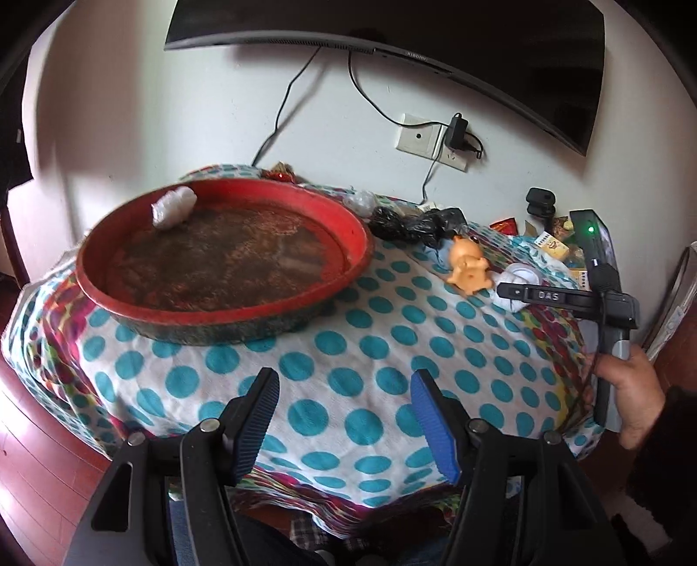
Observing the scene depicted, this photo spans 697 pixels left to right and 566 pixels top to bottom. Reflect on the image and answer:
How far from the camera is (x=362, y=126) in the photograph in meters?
0.470

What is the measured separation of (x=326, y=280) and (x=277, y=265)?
5.3 centimetres

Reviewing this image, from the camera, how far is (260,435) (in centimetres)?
8.6

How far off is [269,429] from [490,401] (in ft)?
0.550

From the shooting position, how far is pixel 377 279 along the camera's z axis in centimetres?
28.6

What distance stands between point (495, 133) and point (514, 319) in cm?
46.6

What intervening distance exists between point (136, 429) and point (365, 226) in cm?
31.2

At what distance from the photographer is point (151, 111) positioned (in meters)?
0.388

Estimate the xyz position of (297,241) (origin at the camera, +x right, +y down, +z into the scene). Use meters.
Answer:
(-0.056, -0.072, 0.316)

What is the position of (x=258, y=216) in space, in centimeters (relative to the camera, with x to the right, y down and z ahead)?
(-12.2, -12.1, 35.4)

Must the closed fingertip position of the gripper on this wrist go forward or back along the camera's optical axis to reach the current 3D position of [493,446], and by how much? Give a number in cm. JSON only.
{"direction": "back", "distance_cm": 6.9}

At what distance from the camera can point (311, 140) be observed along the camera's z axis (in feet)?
1.599

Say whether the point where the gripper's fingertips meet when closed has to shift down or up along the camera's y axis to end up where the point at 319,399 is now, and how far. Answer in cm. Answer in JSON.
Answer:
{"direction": "down", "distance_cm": 2.8}

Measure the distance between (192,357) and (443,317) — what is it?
8.94 inches

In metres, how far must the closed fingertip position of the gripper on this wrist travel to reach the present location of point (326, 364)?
0.056

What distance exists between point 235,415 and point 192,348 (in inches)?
4.38

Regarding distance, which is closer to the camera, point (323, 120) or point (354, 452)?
point (354, 452)

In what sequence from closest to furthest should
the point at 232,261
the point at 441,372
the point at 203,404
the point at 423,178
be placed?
the point at 203,404
the point at 441,372
the point at 232,261
the point at 423,178

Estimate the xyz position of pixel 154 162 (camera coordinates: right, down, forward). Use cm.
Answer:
(-46.9, -34.4, 47.2)

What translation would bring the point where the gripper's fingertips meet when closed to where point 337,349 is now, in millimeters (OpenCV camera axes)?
(-4, 2, 67)

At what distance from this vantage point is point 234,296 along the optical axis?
0.217 meters

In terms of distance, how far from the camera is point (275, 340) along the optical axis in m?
0.191

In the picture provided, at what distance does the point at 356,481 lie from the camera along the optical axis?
0.161 metres

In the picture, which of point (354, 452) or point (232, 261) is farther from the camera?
point (232, 261)

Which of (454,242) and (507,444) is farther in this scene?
(454,242)

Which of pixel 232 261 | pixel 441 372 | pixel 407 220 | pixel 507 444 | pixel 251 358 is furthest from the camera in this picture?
pixel 407 220

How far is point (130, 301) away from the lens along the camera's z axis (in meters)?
0.180
